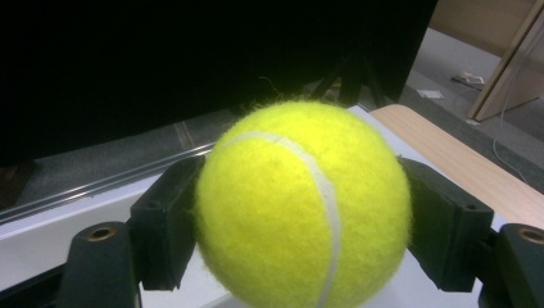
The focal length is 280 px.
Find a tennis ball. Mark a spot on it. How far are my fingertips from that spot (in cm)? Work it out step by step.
Where the fingertips would meet: pixel (293, 170), depth ≈ 11.2 cm
Tennis ball: pixel (303, 208), depth ≈ 6.7 cm
Forward = object depth - fingertip depth = 6.7 - 11.2 = -4.5 cm
Right of the fingertips ≈ -0.1 cm
Down from the fingertips ≈ 0.7 cm
Total distance = sqrt(forward^2 + right^2 + down^2) = sqrt((-4.5)^2 + (-0.1)^2 + 0.7^2) = 4.6 cm
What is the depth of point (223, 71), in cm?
118.3
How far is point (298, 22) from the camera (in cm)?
116.9
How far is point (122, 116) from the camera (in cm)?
110.5
